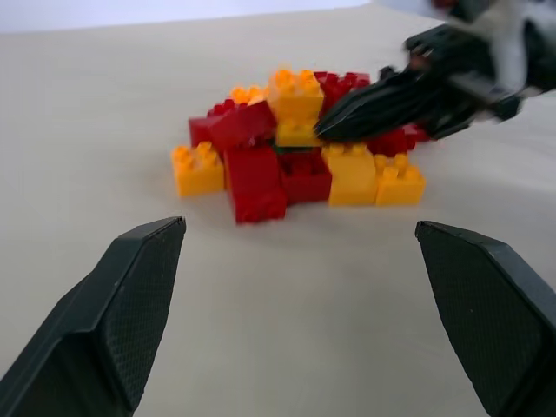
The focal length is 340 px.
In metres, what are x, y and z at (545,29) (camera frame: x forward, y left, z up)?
(0.172, -0.136, 0.093)

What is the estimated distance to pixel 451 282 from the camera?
0.083m

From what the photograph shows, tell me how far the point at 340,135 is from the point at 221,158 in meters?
0.075

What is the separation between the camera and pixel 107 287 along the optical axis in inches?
2.42

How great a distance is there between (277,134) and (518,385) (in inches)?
6.89

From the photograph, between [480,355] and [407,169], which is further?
[407,169]

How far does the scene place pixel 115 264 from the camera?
0.067 m

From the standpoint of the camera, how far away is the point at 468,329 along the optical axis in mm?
75

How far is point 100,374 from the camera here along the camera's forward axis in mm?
60

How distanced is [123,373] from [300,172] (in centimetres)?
15.7

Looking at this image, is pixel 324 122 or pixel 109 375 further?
pixel 324 122

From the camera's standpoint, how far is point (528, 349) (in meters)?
0.060

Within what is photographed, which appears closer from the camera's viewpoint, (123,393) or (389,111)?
(123,393)

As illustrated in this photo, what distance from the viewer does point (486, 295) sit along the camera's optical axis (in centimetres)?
7.0

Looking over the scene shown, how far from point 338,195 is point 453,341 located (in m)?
0.134

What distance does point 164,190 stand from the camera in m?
0.235

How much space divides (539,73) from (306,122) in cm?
12.8

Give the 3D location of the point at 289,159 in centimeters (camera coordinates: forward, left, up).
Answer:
(21.2, -0.7, 3.1)

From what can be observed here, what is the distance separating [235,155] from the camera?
0.208 m

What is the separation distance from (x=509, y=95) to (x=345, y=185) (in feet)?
0.314

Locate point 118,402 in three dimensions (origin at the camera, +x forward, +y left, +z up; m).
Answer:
(0.065, 0.031, -0.037)
